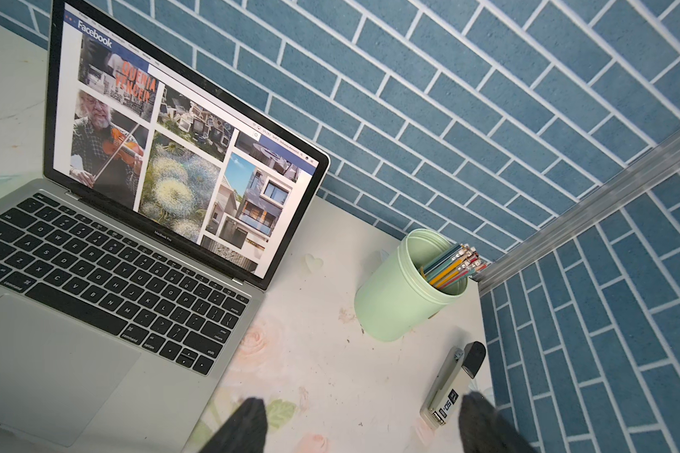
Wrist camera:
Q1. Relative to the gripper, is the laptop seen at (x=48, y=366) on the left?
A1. Yes.

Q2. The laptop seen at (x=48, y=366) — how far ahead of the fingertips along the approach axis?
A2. 13.1 cm in the pointing direction.

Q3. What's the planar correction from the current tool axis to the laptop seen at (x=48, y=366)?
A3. It's 30.0 cm to the left and 13.3 cm down.

